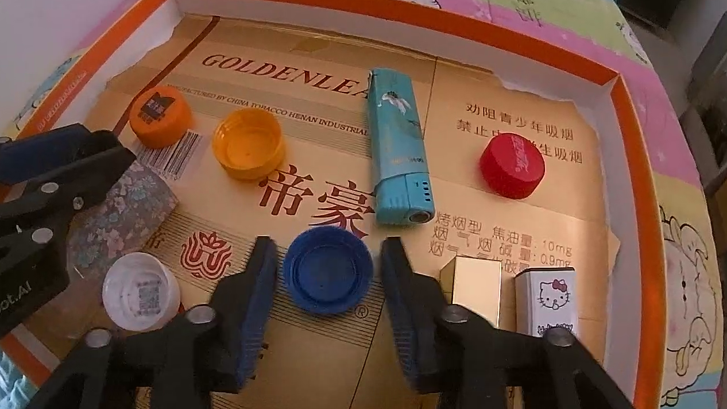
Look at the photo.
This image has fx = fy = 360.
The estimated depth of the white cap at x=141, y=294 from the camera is 110 mm.
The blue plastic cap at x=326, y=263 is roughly 30 mm across.
